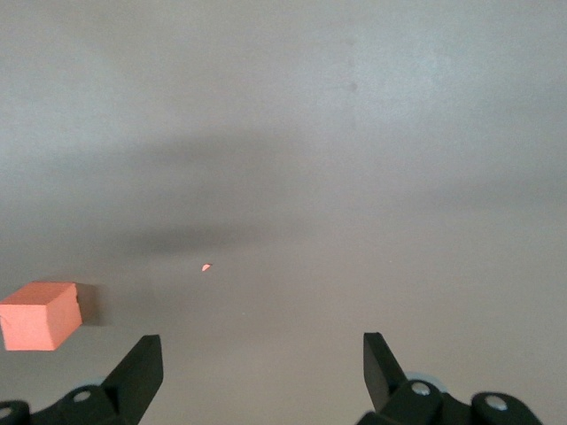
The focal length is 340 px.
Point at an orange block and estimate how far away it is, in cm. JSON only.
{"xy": [40, 315], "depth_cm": 40.9}
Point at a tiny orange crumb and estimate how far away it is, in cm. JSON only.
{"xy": [205, 266], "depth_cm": 45.2}
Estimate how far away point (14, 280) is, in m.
0.46
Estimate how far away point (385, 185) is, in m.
0.42
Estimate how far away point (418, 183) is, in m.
0.42
